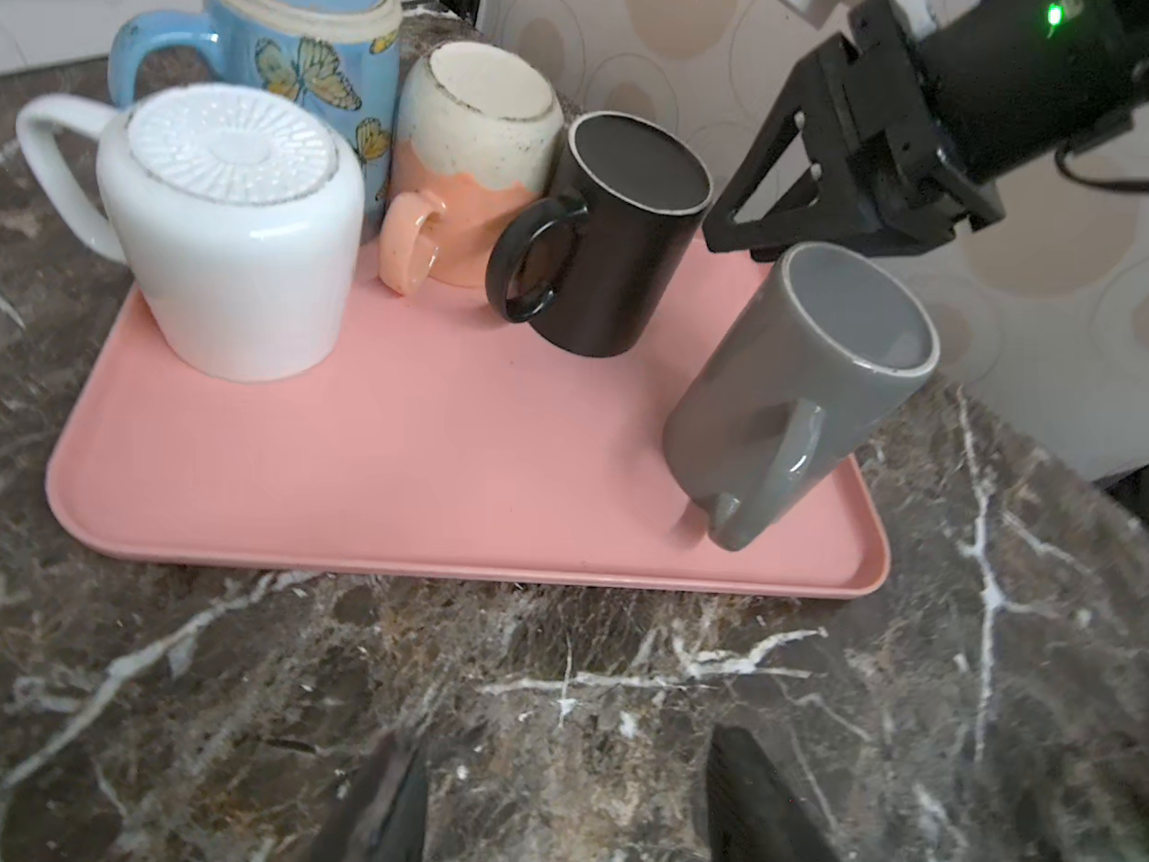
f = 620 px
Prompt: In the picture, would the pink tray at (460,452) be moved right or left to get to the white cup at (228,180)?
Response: left

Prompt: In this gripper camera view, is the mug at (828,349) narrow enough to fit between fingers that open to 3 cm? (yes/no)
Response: no

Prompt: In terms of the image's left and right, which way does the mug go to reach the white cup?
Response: left

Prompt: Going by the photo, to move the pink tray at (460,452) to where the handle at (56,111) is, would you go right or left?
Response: left

